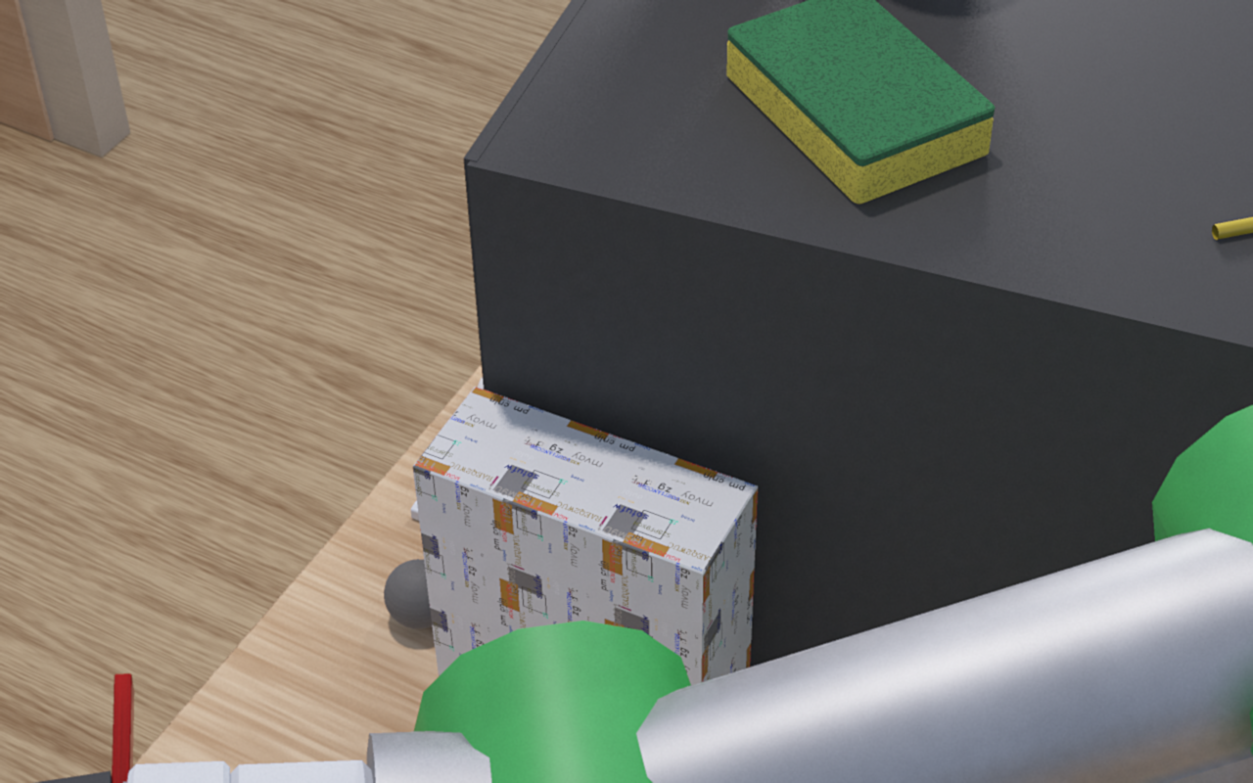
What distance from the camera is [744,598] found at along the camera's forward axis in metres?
1.069

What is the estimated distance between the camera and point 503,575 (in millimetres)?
1063

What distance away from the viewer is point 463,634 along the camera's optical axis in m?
1.115

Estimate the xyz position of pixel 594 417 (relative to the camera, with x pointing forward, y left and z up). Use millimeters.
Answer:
(1069, 16, -13)

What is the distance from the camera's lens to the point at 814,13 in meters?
1.015

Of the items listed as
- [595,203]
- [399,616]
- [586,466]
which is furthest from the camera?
[399,616]

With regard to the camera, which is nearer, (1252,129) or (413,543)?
(1252,129)

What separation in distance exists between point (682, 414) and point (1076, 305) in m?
0.218

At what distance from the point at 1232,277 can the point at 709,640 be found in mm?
301

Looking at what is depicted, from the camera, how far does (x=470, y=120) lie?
2.920 m

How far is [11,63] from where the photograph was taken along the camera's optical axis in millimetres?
2826

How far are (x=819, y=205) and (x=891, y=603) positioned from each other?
234 millimetres

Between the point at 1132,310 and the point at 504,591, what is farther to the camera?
the point at 504,591

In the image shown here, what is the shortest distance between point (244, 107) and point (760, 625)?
1980 millimetres

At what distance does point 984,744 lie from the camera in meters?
0.688

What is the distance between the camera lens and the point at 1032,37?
3.434 ft

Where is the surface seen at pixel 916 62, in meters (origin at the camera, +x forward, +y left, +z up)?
(0.986, -0.134, 0.152)

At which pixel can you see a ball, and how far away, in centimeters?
(408, 595), 119.6 centimeters
